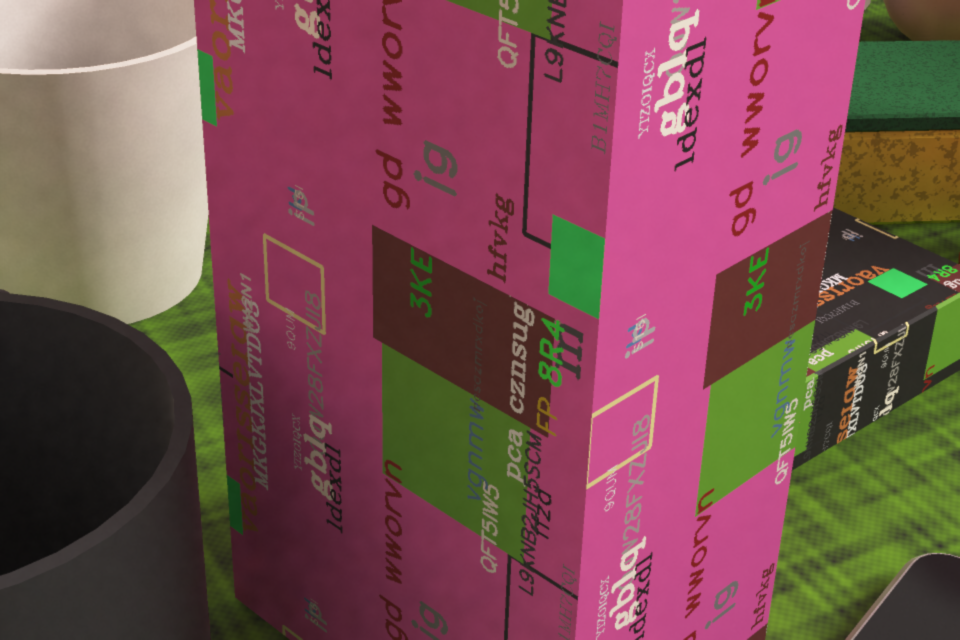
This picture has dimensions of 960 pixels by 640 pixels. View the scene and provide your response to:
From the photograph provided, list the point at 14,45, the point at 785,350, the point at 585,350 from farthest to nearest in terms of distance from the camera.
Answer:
the point at 14,45, the point at 785,350, the point at 585,350

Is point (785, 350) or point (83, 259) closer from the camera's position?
point (785, 350)

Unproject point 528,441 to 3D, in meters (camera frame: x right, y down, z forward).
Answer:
(0.008, 0.020, 0.268)

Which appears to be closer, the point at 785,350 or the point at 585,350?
the point at 585,350

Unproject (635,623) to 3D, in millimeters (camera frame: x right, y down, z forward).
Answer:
(28, 55, 293)

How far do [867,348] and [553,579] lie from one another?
161 millimetres

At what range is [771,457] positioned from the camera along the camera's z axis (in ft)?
1.007

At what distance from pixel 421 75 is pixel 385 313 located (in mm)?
48

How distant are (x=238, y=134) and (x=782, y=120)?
0.323 feet

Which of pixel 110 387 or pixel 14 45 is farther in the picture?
pixel 14 45

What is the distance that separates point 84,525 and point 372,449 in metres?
0.070

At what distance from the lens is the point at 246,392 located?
1.072 ft

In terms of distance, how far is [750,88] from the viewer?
0.251m

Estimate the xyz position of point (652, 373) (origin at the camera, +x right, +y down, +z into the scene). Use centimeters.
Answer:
(2.8, 0.9, 26.3)

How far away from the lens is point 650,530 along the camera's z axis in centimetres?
28.3

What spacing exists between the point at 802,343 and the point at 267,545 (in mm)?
122

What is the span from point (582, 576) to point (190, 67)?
21.0 centimetres

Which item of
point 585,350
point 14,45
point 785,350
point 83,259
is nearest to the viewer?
point 585,350

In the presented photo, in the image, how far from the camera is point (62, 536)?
0.335 metres

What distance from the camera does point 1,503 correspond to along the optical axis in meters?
0.332

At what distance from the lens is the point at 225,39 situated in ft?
0.943

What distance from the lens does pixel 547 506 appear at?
0.888 feet

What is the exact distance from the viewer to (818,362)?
401 millimetres
